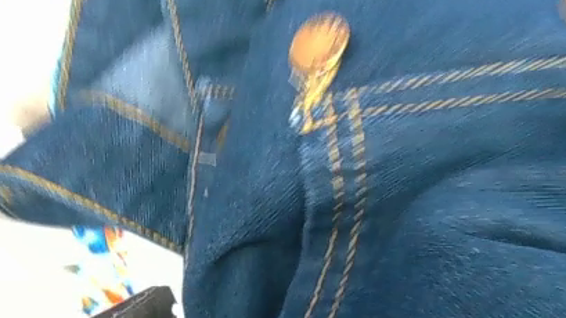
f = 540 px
Is the skirt near (476, 212) leftwards compared to the claw?
no

If I'm looking through this camera, how far away is the skirt near (476, 212)? Tell me briefly.
Its depth is about 103 millimeters.

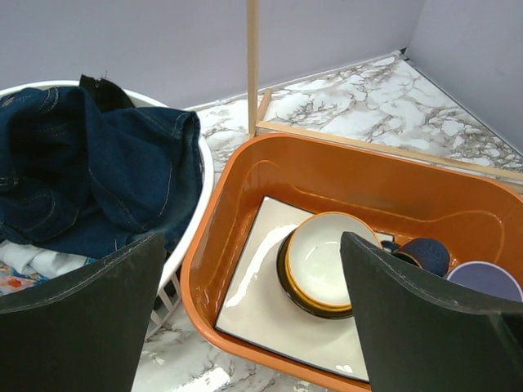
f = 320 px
Is the denim near (90, 171) leftwards compared to the claw?
yes

If I'm looking through this camera, how far away is the orange bin near (326, 154)? Tell me briefly.
Its depth is about 436 millimeters.

